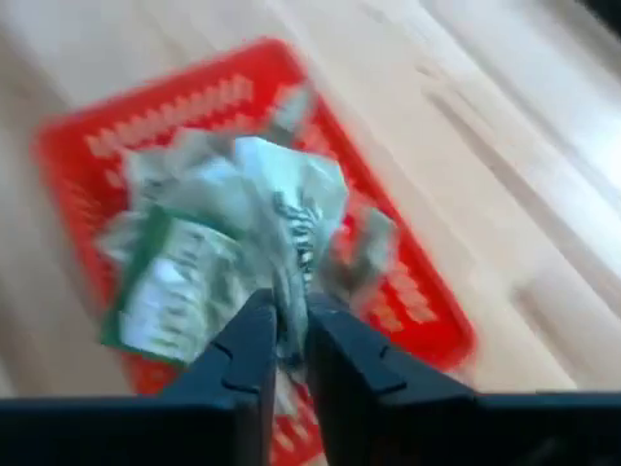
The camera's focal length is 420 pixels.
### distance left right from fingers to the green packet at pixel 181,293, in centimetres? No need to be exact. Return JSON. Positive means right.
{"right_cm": -3}

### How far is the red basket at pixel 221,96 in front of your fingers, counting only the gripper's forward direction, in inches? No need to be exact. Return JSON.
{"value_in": 4}

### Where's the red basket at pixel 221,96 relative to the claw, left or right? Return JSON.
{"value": "left"}

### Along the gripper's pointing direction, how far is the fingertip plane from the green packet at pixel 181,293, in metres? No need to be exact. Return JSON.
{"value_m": 0.03}

